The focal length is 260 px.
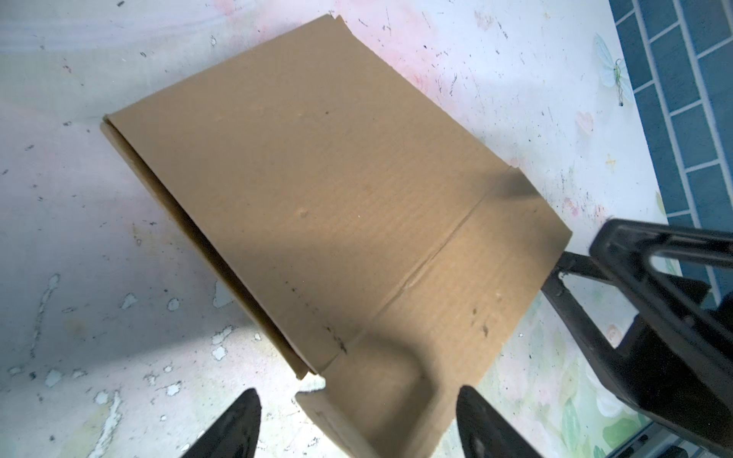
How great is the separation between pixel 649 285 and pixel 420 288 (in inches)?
3.03

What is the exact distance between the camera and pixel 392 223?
0.123 metres

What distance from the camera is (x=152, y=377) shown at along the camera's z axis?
15.8 cm

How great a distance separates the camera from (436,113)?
0.154 meters

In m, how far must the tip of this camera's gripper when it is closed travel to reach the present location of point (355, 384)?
0.005

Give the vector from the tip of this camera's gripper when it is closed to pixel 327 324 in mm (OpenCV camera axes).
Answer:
(-11, -23, 9)

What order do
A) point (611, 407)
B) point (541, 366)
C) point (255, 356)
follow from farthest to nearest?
1. point (611, 407)
2. point (541, 366)
3. point (255, 356)

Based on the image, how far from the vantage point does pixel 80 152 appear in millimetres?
160

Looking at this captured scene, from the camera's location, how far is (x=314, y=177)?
0.126m

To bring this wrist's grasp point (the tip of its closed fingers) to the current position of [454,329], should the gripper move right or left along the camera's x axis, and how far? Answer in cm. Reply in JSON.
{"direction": "right", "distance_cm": 4.3}

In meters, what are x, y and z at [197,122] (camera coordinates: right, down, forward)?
(-0.079, -0.060, 0.129)

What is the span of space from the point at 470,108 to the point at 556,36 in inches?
8.61

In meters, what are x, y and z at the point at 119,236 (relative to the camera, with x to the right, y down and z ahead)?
(-0.149, -0.009, 0.161)

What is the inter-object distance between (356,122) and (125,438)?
0.216 m

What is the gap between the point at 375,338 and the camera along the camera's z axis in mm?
104

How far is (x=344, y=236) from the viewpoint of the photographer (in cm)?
11.7

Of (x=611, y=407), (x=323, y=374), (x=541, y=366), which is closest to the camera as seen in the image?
(x=323, y=374)

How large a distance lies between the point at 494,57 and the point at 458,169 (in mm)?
270

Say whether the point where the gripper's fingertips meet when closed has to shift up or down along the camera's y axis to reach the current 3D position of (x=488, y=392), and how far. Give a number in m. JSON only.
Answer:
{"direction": "down", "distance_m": 0.075}

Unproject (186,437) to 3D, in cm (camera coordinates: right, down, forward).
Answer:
(-10.6, 10.9, 15.9)

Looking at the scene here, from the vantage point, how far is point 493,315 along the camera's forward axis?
11.9cm

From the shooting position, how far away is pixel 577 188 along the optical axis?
335 millimetres

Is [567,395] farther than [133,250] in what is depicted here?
Yes

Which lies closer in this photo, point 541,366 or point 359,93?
point 359,93

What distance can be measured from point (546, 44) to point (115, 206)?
1.685 feet

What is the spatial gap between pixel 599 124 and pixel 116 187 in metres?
0.566

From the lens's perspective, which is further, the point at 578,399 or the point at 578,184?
the point at 578,184
